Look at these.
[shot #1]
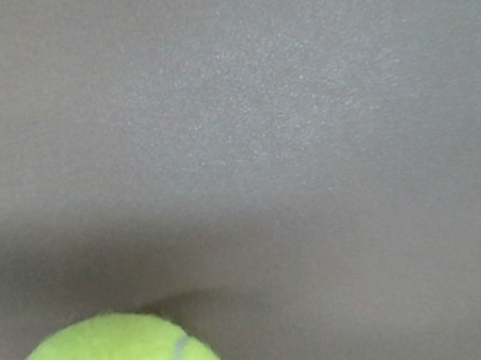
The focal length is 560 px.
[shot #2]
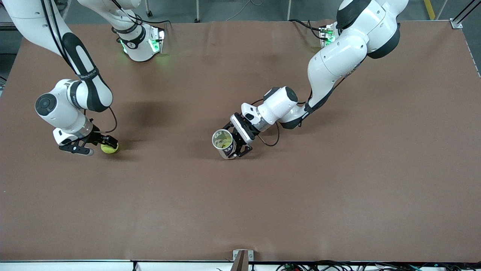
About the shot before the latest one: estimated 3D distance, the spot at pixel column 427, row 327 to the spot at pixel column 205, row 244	0.08 m
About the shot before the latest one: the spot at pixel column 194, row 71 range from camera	0.18 m
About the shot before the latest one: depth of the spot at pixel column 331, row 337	0.18 m
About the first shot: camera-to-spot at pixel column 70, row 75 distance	0.18 m
